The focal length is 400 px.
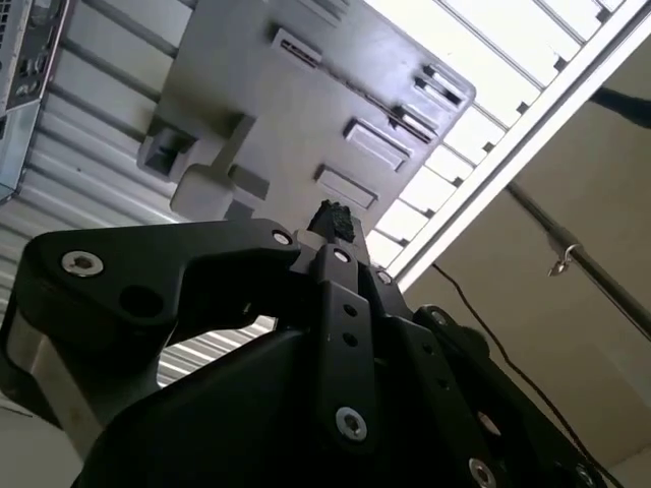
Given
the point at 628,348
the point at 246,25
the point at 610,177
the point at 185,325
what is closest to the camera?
the point at 185,325

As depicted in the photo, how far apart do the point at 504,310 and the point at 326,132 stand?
1422mm

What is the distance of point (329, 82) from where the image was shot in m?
0.32

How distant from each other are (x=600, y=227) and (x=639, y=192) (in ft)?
0.48

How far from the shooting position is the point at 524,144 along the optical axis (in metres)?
0.35

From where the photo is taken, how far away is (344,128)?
336mm

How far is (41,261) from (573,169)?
4.641ft

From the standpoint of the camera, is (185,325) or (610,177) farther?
(610,177)

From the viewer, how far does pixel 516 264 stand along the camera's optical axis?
4.636 ft

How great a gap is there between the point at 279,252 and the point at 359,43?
9.94 inches

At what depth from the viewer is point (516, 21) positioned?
302 millimetres

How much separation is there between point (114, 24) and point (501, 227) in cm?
127.0

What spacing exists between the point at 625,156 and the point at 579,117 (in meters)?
0.21

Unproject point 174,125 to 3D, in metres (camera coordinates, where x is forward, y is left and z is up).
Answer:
(0.335, 0.126, 0.099)

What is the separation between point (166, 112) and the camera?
1.084 feet

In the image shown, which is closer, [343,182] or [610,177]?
[343,182]

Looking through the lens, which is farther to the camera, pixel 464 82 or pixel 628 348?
pixel 628 348

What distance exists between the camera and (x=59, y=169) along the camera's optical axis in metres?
0.36

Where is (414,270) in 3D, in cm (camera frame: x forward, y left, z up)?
(42.4, -9.5, -2.9)

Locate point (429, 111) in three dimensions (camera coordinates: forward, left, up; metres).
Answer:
(0.328, -0.086, 0.108)

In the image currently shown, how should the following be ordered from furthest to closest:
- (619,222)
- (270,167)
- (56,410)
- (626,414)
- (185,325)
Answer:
(626,414), (619,222), (270,167), (185,325), (56,410)

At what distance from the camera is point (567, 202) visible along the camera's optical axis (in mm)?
1275

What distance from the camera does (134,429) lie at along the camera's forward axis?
5.4 cm
